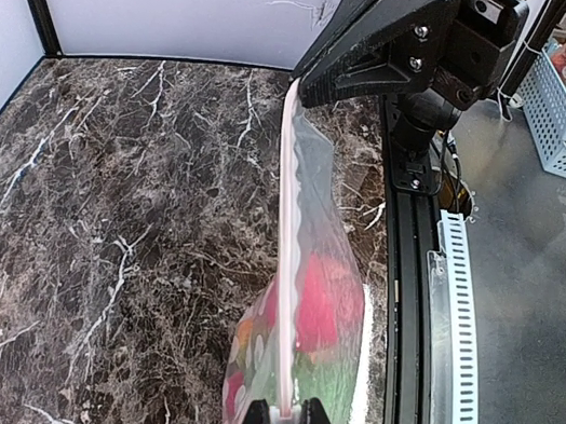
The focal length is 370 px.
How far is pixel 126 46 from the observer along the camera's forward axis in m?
0.706

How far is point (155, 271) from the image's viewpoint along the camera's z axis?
1.410ft

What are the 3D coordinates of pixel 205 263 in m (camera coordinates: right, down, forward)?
(-0.094, 0.063, 0.442)

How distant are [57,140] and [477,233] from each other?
677 mm

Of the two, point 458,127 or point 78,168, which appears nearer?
point 78,168

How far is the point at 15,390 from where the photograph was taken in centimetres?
32.5

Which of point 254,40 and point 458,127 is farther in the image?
point 254,40

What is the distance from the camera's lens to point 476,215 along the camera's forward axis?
20.51 inches

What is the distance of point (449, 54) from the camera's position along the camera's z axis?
16.4 centimetres

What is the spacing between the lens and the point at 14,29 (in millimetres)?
554

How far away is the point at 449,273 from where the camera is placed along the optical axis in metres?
0.463

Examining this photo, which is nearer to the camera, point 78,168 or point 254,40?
point 78,168

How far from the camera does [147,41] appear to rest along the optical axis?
2.272ft

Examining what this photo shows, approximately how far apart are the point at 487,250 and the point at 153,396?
48.4cm

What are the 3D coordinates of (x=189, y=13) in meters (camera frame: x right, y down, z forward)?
(-0.180, -0.386, 0.634)

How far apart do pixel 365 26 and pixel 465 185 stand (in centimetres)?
48.5

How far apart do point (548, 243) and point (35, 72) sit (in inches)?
40.29

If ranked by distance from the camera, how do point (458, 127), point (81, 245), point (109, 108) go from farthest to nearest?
point (458, 127), point (109, 108), point (81, 245)

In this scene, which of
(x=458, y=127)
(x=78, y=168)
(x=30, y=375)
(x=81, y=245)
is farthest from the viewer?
(x=458, y=127)

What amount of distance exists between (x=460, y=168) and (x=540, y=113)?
269 mm

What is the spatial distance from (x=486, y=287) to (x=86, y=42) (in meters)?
0.904

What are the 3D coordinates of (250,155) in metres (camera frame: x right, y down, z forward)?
(-0.048, -0.082, 0.539)

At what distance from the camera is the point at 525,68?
0.616 metres
